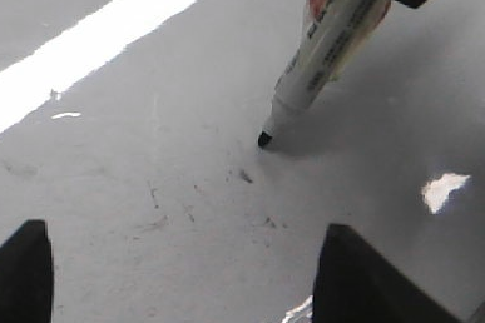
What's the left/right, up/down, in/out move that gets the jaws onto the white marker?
right by 2.1 inches, up by 1.0 inches, forward by 4.0 inches

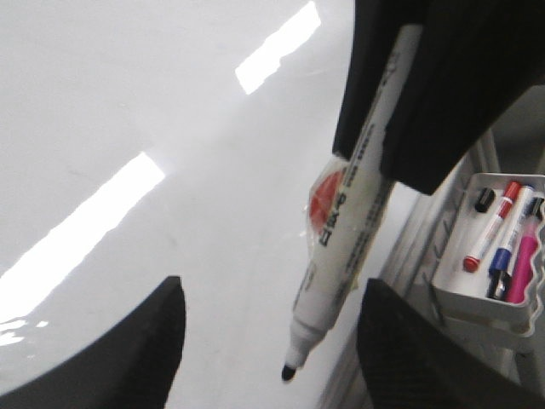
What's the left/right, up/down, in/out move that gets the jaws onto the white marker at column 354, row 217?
right by 1.0 inches, up by 0.7 inches, forward by 0.7 inches

